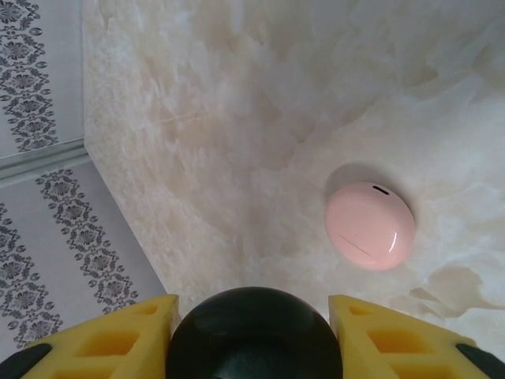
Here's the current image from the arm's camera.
Width-wise, the pink case @ (370, 225) comes in at 48 mm.
Between the round black charging case @ (252, 340) and the pink case @ (370, 225), the one that comes first in depth is the round black charging case.
Measured point to point, the pink case @ (370, 225) and the round black charging case @ (252, 340) are 106 mm apart.
